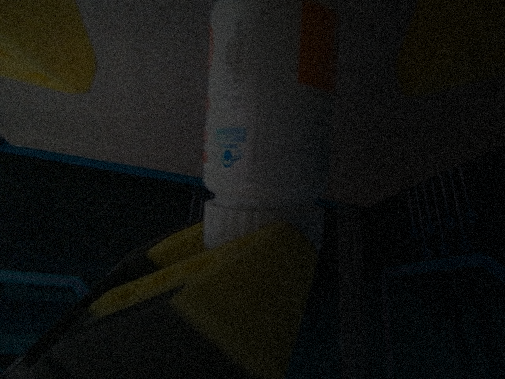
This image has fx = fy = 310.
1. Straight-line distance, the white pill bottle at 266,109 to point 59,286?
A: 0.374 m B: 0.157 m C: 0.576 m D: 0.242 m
C
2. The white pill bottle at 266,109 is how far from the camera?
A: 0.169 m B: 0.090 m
B
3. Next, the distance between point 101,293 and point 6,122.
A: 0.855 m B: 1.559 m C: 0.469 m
C
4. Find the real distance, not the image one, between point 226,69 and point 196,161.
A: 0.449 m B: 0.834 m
A
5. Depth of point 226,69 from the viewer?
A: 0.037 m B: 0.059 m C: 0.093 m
C
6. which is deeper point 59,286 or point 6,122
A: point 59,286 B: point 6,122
A
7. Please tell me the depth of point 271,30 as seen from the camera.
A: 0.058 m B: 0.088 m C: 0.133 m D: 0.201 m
B
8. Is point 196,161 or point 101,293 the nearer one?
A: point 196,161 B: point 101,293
B
